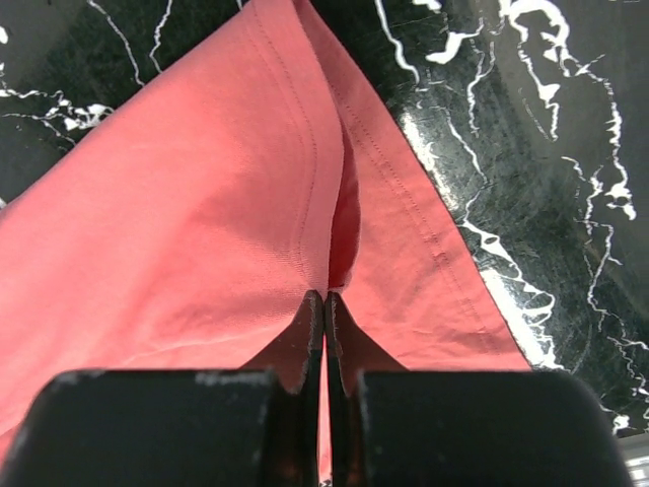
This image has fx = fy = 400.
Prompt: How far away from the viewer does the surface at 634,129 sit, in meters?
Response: 0.184 meters or so.

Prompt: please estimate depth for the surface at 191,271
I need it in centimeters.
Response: About 23.2 centimeters.

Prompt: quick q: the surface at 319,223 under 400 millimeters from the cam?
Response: Yes.

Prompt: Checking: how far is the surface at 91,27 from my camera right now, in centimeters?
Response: 17.2 centimeters, roughly.

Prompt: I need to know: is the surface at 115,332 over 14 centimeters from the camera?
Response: Yes.

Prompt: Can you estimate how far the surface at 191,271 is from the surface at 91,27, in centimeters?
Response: Roughly 12.8 centimeters.

